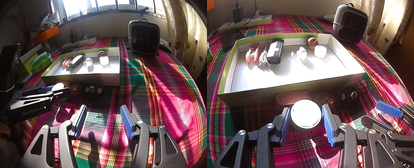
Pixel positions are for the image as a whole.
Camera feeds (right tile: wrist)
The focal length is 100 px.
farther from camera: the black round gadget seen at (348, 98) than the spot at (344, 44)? No.
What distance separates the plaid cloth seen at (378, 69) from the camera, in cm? 25.5 cm.
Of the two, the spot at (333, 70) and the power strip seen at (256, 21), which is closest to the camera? The spot at (333, 70).
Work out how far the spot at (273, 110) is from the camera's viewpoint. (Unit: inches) 5.0 in.
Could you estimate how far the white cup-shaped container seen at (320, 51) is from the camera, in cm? 20.9 cm.
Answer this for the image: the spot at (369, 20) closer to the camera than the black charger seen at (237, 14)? No.
